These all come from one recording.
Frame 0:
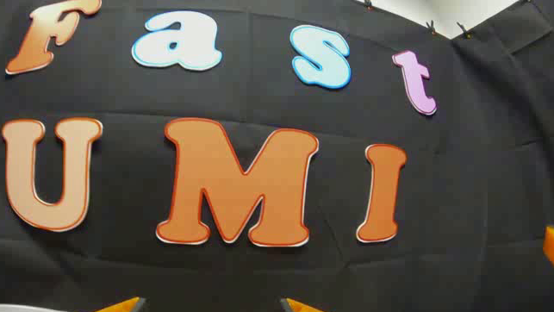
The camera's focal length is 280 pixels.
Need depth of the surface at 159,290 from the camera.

0.545 m

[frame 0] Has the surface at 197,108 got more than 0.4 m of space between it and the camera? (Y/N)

Y

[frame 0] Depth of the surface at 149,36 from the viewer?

0.622 m

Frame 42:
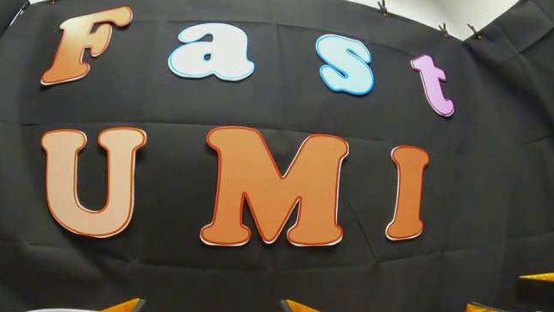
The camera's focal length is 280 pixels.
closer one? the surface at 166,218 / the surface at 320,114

the surface at 166,218

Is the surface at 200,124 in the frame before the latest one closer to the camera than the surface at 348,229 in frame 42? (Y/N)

Y

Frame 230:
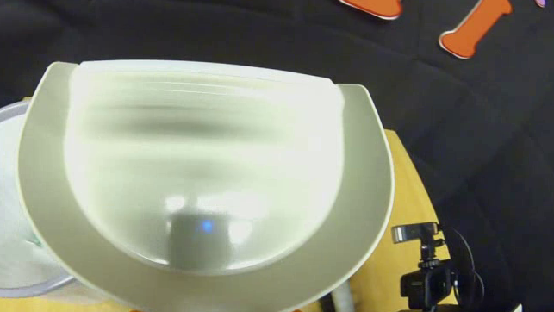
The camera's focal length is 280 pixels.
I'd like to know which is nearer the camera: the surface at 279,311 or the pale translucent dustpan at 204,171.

the surface at 279,311

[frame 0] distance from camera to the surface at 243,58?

0.689 m

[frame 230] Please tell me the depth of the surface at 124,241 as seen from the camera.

0.140 m

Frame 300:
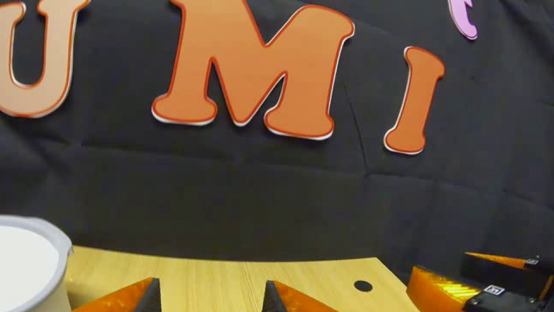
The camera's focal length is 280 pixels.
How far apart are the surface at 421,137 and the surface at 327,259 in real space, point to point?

0.282 m

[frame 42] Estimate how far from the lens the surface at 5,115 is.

0.515 m

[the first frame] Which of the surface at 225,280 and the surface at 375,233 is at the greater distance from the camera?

the surface at 375,233

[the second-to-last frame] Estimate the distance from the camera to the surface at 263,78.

0.185 m

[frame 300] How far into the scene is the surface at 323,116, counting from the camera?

0.348 m

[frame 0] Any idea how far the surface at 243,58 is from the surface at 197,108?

0.205 m

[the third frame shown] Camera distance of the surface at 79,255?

0.102 m

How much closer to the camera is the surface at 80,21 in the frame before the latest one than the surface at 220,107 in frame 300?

0.110 m

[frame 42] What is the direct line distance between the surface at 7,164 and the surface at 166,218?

0.518 m

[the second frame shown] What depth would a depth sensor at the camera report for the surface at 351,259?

0.710 m

